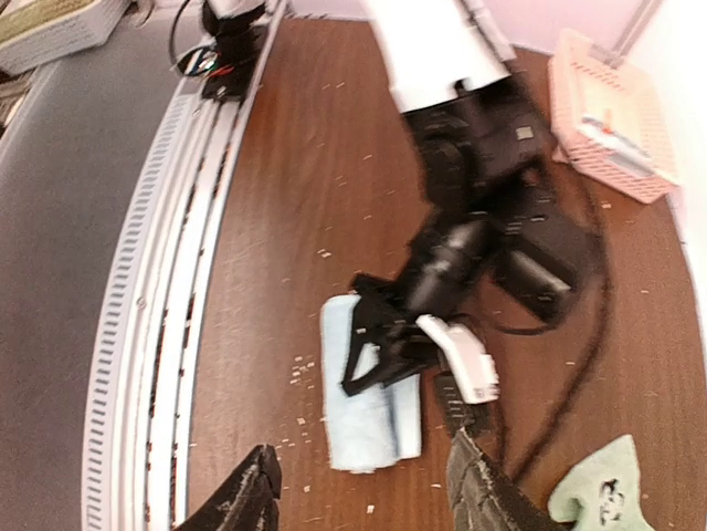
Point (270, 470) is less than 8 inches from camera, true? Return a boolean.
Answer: true
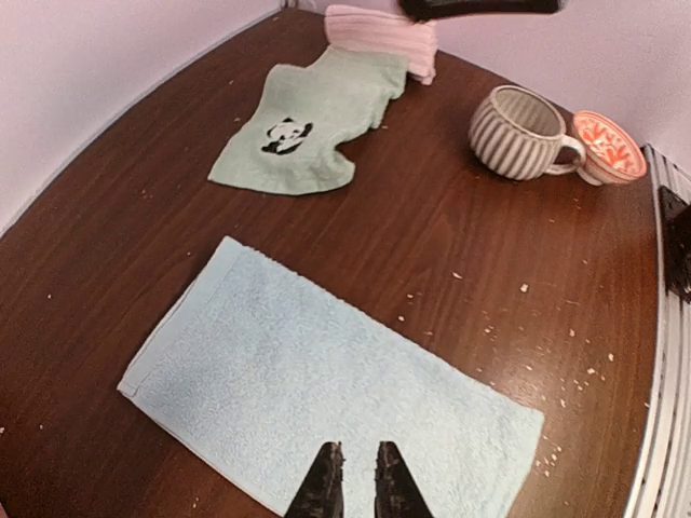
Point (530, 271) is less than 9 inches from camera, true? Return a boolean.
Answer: false
